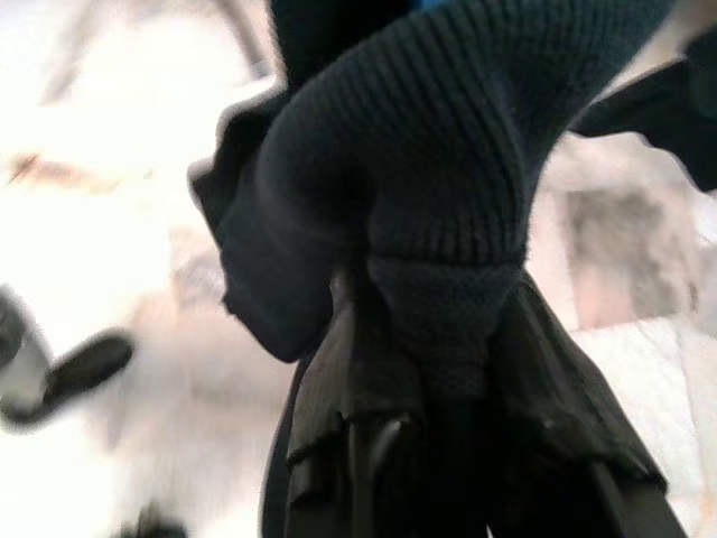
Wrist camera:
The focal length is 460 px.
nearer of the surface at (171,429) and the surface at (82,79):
the surface at (171,429)
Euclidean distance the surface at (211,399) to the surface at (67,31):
75.6 centimetres
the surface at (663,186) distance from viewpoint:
99.7 centimetres
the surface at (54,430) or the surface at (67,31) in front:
the surface at (54,430)
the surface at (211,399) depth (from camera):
69.9 centimetres
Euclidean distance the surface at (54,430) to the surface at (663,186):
123.3 centimetres
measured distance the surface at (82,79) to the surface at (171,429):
65.4 centimetres
